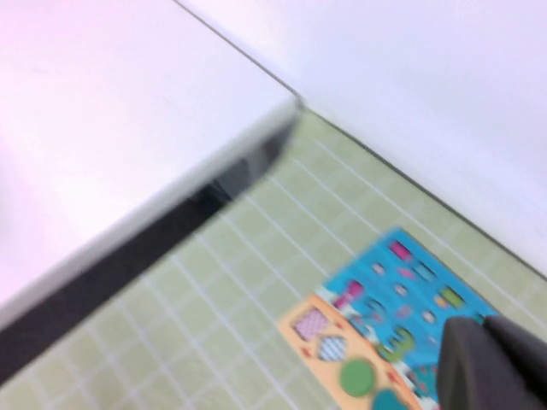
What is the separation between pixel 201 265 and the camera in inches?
22.51

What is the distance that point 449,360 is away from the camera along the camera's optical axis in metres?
0.107

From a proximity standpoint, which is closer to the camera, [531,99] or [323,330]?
[531,99]

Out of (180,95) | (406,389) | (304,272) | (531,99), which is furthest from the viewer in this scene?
(180,95)

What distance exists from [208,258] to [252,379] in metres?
0.142

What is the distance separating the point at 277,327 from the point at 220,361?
65mm

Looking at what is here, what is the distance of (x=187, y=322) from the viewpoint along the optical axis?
53.9 centimetres

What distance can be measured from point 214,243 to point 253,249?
0.046 meters

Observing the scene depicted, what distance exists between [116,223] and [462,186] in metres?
0.373

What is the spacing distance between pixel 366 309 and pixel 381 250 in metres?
0.069

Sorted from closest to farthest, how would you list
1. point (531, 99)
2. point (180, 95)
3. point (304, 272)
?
point (531, 99), point (304, 272), point (180, 95)

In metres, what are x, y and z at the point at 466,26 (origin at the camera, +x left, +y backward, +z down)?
(-0.150, -0.391, -0.139)

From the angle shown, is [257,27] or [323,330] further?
[257,27]

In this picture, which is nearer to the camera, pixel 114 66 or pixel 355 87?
pixel 355 87

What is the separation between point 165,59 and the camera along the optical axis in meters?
0.697

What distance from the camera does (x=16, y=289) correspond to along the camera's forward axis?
548 mm

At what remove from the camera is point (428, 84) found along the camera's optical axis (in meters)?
0.473

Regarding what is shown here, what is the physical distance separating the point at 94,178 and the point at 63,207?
0.048 m

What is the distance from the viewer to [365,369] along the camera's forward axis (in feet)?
1.609

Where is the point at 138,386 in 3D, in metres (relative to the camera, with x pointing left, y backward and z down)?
(0.127, -0.512, 0.173)

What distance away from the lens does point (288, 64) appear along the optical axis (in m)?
0.635

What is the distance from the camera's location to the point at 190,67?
684mm

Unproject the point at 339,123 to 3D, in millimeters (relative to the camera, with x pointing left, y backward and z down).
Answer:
(-90, -638, -108)
